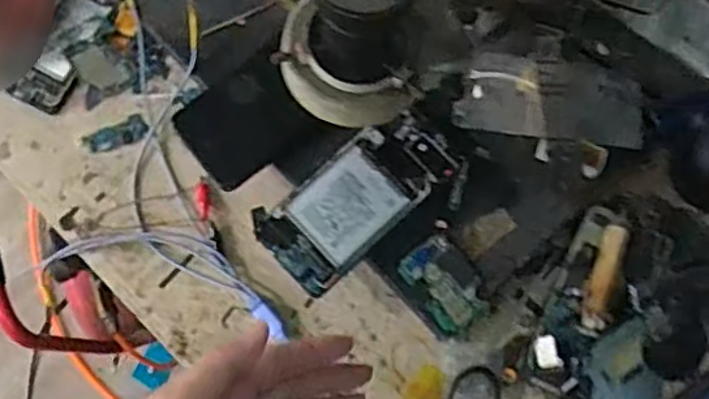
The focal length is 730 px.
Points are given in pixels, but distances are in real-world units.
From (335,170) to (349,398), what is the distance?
176 mm

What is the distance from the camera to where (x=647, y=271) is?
0.577 meters

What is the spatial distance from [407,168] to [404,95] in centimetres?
11.3

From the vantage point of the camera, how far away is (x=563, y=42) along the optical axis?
24.46 inches

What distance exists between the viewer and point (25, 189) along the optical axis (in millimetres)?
596

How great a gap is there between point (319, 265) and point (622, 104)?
28.9cm

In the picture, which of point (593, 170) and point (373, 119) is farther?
point (593, 170)

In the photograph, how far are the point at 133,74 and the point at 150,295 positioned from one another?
0.613ft

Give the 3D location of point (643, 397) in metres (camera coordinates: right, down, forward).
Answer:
(0.213, 0.146, 0.539)

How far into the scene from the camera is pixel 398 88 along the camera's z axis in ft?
1.481

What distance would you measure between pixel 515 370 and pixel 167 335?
0.271 m

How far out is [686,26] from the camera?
0.622 metres

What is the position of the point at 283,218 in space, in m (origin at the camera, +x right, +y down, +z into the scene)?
(-0.054, 0.014, 0.550)

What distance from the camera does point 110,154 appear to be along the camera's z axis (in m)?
0.602

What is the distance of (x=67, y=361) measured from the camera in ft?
4.250

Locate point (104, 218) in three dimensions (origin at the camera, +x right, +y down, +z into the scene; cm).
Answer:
(-20.1, 1.5, 58.7)

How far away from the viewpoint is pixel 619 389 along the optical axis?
0.536 m

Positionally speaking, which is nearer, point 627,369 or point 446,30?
point 446,30

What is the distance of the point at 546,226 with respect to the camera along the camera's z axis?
581 mm

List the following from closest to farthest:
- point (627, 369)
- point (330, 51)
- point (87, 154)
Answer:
point (330, 51)
point (627, 369)
point (87, 154)

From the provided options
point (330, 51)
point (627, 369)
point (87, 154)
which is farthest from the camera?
point (87, 154)

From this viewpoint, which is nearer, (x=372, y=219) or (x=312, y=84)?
(x=312, y=84)

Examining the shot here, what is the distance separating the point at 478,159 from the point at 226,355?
300 millimetres
